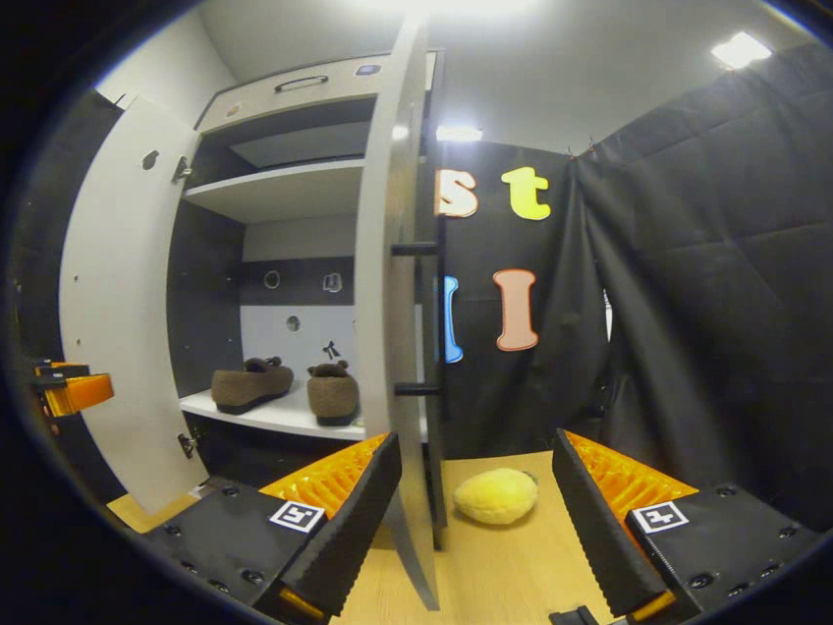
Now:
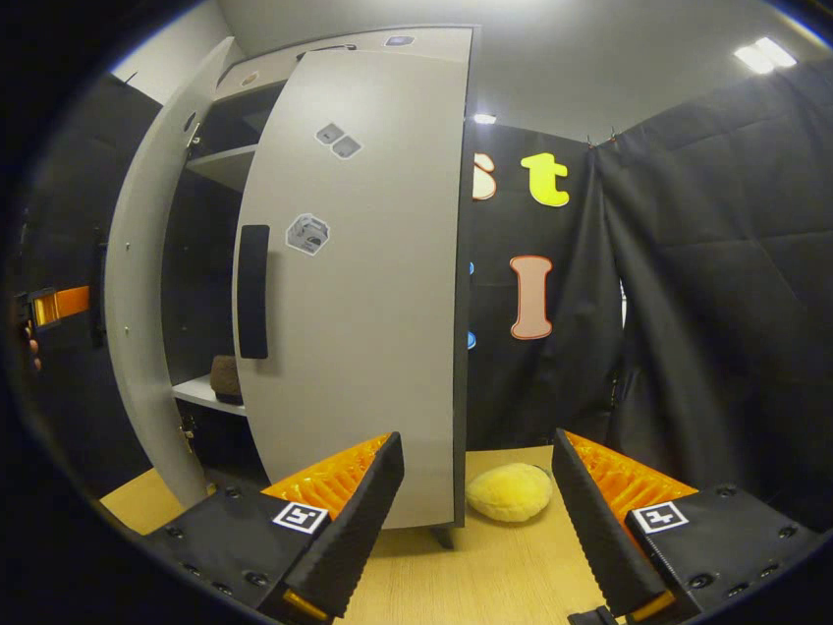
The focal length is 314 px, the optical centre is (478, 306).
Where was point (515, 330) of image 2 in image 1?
[501, 342]
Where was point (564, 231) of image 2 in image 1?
[546, 243]
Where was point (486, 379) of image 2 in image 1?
[474, 390]
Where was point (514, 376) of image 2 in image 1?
[502, 387]
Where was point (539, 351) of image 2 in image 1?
[527, 361]
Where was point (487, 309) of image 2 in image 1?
[473, 322]
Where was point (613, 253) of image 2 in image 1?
[595, 262]
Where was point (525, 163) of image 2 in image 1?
[505, 178]
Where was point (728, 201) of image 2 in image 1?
[703, 205]
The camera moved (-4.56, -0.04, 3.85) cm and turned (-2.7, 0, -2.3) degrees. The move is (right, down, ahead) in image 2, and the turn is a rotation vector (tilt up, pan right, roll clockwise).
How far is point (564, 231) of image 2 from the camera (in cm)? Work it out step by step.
Match in image 1: (546, 243)
Lens distortion: too large to triangulate
Depth ≈ 111.4 cm
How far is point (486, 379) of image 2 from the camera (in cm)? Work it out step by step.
Match in image 1: (474, 390)
Lens distortion: too large to triangulate
Depth ≈ 102.8 cm
